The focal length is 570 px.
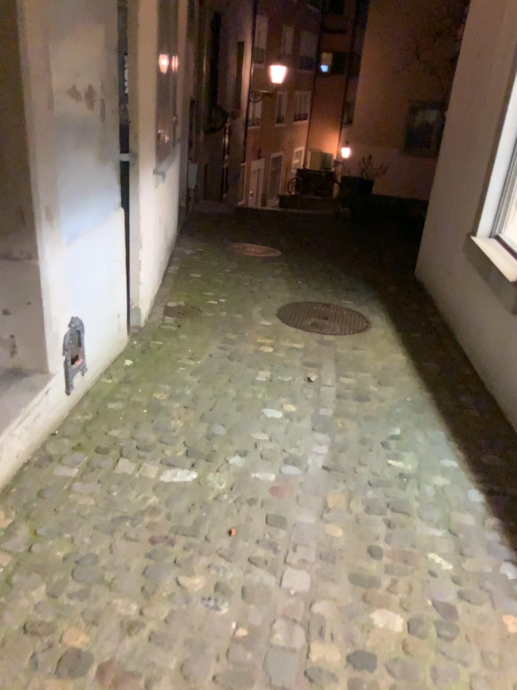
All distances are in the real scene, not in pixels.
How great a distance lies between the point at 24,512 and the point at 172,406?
910 mm

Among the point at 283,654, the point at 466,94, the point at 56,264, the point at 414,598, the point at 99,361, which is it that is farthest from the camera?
the point at 466,94

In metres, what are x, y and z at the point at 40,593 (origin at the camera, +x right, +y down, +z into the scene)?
(-0.61, 0.71, 1.58)

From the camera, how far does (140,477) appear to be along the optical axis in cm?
213

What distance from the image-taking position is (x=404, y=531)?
198 cm

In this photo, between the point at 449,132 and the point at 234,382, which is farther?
the point at 449,132

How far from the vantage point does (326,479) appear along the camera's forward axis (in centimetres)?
225

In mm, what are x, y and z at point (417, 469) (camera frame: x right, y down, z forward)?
(665, 546, 2359)

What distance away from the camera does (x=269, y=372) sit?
3.19 metres

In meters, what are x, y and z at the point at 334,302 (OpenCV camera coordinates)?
(0.62, -0.29, 4.58)

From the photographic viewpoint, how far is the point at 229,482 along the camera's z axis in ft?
7.11

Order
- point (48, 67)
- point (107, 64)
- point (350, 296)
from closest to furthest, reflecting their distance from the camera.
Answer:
point (48, 67) → point (107, 64) → point (350, 296)

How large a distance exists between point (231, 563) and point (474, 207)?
3108 millimetres

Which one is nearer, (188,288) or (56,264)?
(56,264)

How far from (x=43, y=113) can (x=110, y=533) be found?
4.76ft

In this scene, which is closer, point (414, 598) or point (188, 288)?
point (414, 598)

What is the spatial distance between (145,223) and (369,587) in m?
2.50

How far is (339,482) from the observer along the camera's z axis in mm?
2236

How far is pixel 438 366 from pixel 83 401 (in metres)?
2.12

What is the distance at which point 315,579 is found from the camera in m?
1.73

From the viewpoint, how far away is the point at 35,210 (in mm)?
2025

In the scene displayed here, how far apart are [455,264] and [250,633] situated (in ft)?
10.5

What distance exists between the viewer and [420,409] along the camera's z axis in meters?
2.92
